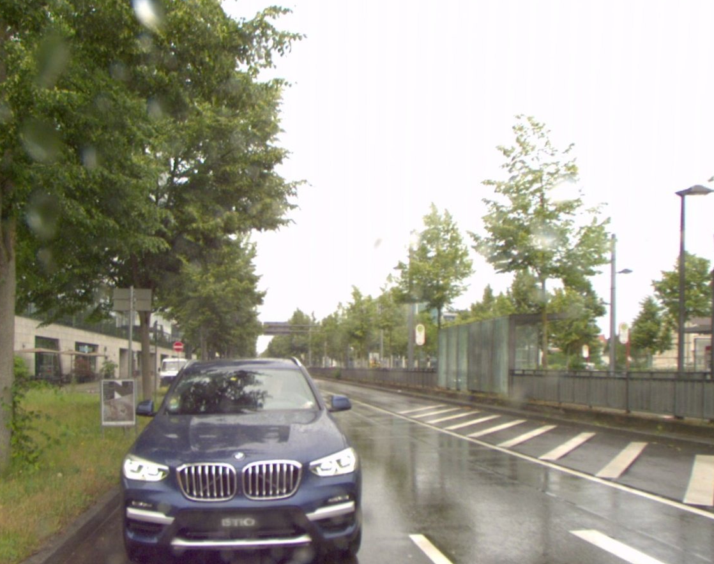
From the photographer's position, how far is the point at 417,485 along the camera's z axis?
8193mm

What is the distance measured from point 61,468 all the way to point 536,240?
15.7 metres

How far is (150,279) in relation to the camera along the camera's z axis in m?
15.6

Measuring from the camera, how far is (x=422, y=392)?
92.6 ft

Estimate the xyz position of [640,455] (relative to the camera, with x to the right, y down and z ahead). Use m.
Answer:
(4.80, 3.09, 10.77)

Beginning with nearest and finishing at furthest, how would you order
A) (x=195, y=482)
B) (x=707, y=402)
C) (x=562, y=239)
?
(x=195, y=482) < (x=707, y=402) < (x=562, y=239)

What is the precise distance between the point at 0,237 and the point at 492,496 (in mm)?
6689

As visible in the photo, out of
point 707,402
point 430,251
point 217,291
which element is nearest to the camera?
point 707,402

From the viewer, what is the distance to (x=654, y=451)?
1133 centimetres

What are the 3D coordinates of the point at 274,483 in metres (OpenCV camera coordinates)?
(-0.57, 1.35, 3.72)

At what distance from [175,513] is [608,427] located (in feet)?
40.8

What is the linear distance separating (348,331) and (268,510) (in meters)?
43.4

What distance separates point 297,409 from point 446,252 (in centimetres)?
2243

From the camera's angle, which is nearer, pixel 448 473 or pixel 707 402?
pixel 448 473

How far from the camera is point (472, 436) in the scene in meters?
13.5

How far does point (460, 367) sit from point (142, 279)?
44.6 feet

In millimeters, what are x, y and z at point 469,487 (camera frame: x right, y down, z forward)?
(1455, 2798, 7894)

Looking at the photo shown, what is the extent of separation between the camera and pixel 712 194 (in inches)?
503

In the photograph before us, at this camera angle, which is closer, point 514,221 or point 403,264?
point 514,221

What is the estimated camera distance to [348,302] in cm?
4740

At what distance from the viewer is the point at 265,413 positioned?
609cm

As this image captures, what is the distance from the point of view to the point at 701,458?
10.4m

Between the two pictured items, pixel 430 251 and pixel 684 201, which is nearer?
pixel 684 201
